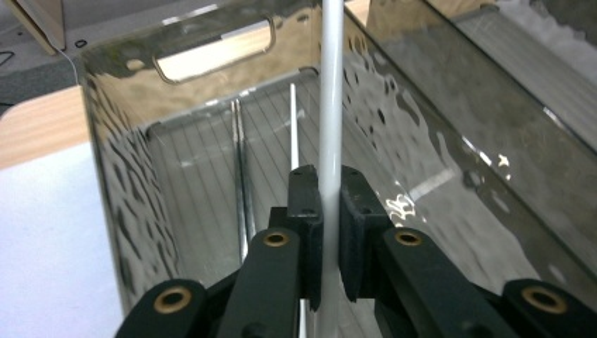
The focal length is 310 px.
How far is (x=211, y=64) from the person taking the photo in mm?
223

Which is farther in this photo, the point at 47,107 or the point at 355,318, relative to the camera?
the point at 47,107

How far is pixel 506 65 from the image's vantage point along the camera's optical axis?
0.262m

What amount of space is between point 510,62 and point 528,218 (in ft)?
0.676

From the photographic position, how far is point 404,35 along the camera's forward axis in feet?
0.711

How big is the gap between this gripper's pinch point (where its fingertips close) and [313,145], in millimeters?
112

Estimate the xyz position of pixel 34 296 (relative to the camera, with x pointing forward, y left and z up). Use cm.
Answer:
(17.9, 15.6, -7.5)

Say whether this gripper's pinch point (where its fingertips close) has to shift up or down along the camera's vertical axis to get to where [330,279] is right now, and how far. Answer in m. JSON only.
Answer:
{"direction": "down", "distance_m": 0.028}

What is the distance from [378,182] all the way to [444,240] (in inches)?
2.10

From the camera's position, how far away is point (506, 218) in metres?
0.130

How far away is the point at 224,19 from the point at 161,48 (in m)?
0.044

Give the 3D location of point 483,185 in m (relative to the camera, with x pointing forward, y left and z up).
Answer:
(0.134, -0.082, -0.007)

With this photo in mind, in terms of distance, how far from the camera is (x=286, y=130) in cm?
23.1

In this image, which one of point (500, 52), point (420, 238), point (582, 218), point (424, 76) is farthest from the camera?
point (500, 52)

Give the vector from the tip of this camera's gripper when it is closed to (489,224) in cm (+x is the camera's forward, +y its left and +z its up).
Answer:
(2.7, -7.9, -1.8)

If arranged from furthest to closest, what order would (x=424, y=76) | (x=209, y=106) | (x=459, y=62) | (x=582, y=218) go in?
(x=209, y=106)
(x=424, y=76)
(x=459, y=62)
(x=582, y=218)

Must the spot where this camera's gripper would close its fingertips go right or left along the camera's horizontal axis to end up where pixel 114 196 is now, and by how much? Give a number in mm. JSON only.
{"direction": "left", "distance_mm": 90}

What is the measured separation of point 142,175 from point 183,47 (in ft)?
0.284

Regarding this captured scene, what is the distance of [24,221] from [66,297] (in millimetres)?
67

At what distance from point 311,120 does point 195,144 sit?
0.089 m

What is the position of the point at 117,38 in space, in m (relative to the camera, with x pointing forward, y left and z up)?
(0.177, 0.105, 0.076)

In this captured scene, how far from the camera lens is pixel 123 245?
120mm

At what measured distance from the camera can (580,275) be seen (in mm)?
109

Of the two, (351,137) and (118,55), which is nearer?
(118,55)

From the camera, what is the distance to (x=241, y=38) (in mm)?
215

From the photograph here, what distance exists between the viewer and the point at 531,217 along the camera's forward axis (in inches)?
4.66

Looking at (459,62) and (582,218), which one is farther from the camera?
(459,62)
